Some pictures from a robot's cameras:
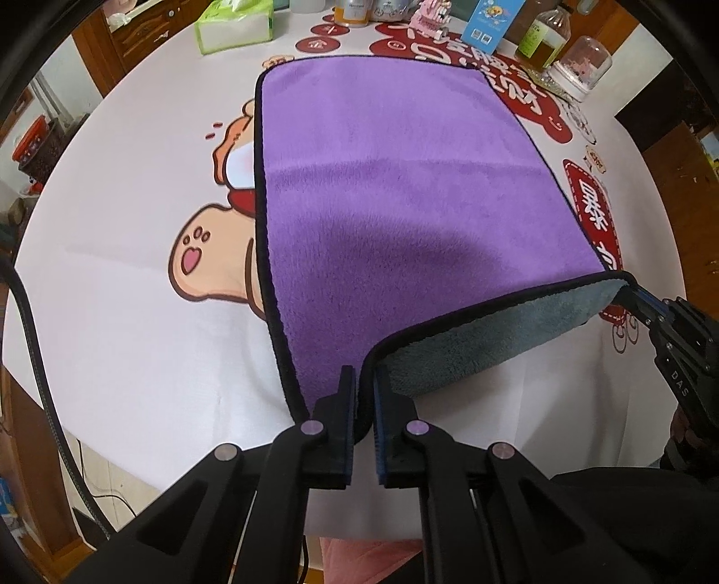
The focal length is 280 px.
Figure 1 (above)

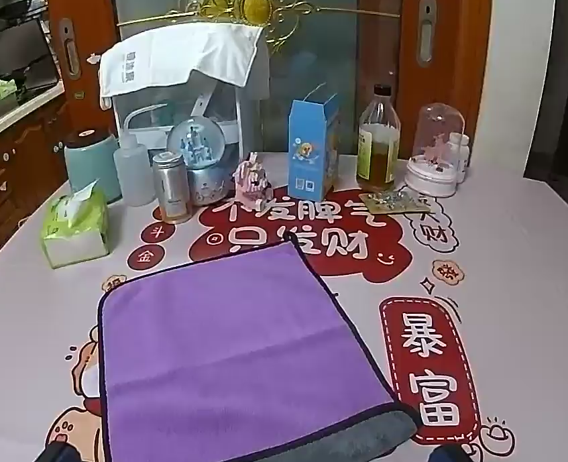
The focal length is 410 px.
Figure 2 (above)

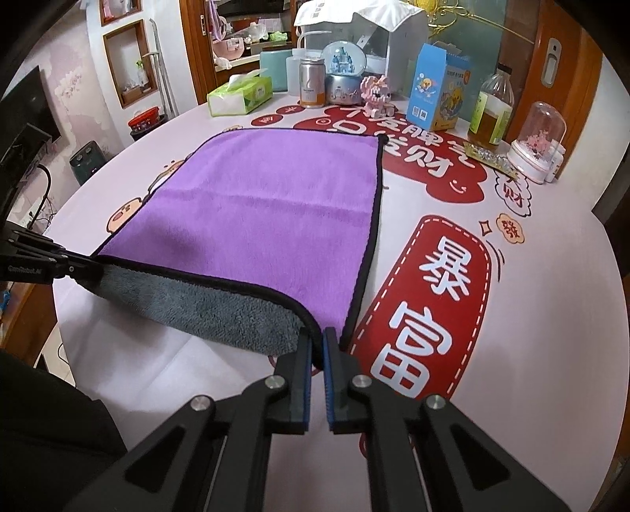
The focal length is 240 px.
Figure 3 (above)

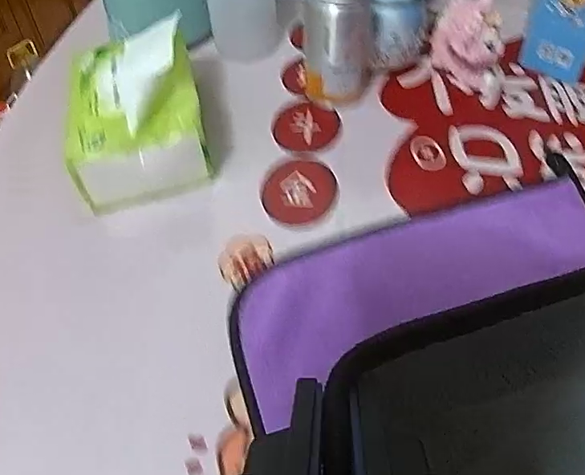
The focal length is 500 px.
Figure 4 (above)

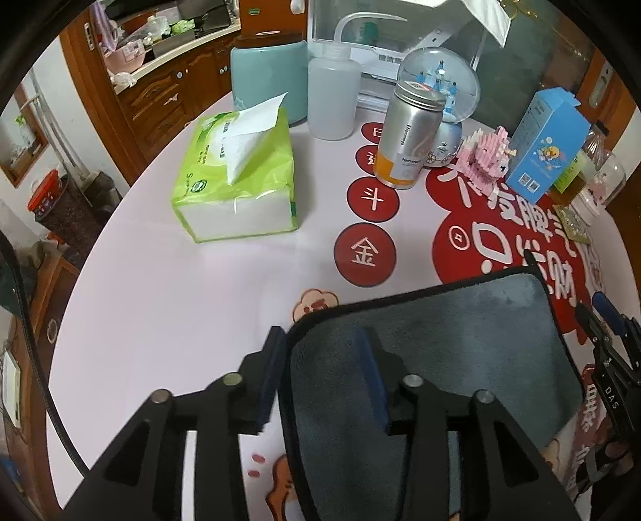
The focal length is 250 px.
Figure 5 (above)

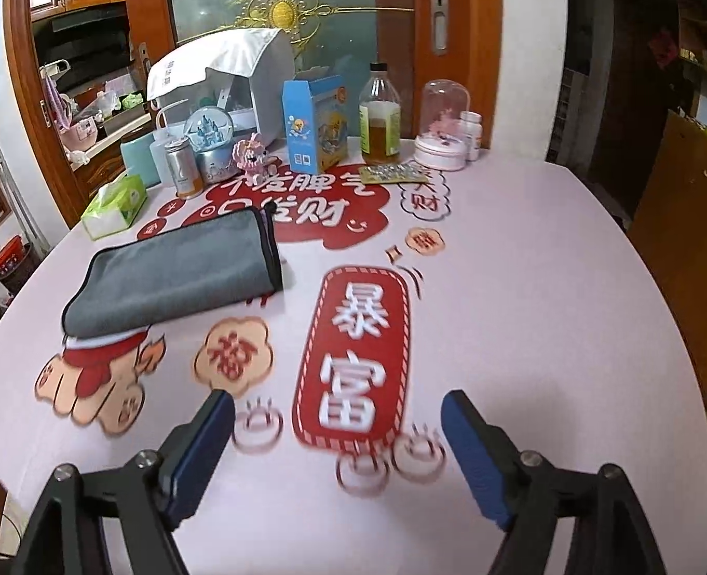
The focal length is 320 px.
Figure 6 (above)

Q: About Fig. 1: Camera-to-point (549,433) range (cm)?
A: approximately 16.9 cm
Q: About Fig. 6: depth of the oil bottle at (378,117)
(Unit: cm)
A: approximately 50.7 cm
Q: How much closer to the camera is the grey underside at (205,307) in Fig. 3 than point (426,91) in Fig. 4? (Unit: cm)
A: 28.3 cm
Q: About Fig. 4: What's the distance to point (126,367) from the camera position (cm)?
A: approximately 29.4 cm
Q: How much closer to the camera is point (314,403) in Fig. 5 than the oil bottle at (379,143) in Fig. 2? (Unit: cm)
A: 56.8 cm
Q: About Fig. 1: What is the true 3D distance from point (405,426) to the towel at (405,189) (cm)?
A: approximately 16.2 cm
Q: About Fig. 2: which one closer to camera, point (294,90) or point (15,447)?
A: point (15,447)
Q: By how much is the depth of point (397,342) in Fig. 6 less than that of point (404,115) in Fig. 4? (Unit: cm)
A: 11.0 cm
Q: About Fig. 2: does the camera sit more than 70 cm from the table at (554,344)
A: no
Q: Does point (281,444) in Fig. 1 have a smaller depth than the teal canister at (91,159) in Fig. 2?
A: yes
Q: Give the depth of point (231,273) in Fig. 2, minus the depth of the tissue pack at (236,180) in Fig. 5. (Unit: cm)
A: 38.4 cm
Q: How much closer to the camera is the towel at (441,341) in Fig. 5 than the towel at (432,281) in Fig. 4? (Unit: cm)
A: 13.9 cm
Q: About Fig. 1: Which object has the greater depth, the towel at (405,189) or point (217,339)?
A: the towel at (405,189)
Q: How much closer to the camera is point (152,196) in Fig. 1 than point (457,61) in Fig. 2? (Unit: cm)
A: 64.3 cm
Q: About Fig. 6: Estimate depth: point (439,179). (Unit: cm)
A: approximately 54.0 cm
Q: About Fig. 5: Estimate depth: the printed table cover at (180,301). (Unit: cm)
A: approximately 18.8 cm
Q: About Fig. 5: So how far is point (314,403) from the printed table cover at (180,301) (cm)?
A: approximately 13.8 cm
